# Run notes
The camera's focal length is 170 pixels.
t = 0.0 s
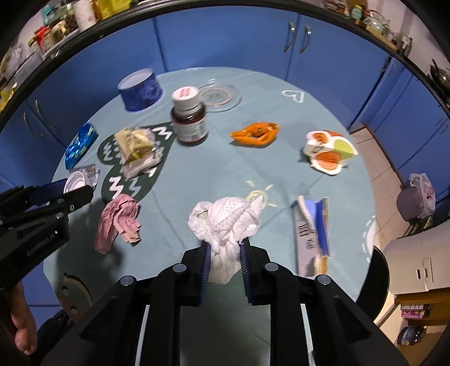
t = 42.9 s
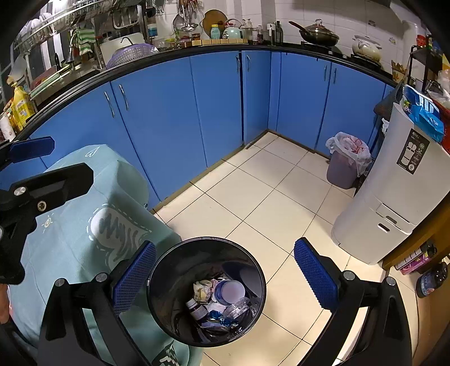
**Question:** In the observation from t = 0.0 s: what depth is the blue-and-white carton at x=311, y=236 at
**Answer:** The estimated depth of the blue-and-white carton at x=311, y=236 from the camera is 14.4 centimeters.

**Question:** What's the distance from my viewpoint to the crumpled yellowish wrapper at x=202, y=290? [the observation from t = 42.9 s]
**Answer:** The distance between the lens and the crumpled yellowish wrapper at x=202, y=290 is 43.7 centimeters.

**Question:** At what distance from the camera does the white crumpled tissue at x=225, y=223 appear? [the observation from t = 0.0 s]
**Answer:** The distance from the camera to the white crumpled tissue at x=225, y=223 comes out to 10.9 centimeters.

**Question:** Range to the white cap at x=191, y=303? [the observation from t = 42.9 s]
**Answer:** The depth at the white cap at x=191, y=303 is 40.0 centimeters.

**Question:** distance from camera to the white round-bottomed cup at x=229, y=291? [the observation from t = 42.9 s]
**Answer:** Looking through the camera, the white round-bottomed cup at x=229, y=291 is about 40.7 centimeters away.

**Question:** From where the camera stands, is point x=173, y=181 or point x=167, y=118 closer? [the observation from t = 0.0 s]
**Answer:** Between point x=173, y=181 and point x=167, y=118, the one more in the foreground is point x=173, y=181.

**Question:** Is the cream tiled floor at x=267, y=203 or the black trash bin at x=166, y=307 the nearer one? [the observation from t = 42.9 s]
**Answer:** In the depth comparison of the cream tiled floor at x=267, y=203 and the black trash bin at x=166, y=307, the closer one is the black trash bin.

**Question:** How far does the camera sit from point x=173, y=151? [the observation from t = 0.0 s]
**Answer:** The estimated depth of point x=173, y=151 from the camera is 21.5 centimeters.

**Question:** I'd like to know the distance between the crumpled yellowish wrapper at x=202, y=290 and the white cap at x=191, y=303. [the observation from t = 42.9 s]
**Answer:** The distance separating the crumpled yellowish wrapper at x=202, y=290 and the white cap at x=191, y=303 is roughly 5.4 centimeters.

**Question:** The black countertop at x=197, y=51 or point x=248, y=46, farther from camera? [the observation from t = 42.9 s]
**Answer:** Between the black countertop at x=197, y=51 and point x=248, y=46, the object deeper in the scene is point x=248, y=46.

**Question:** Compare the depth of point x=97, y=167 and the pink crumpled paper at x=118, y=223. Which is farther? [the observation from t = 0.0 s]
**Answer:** Of point x=97, y=167 and the pink crumpled paper at x=118, y=223, the more distant from the viewpoint is point x=97, y=167.

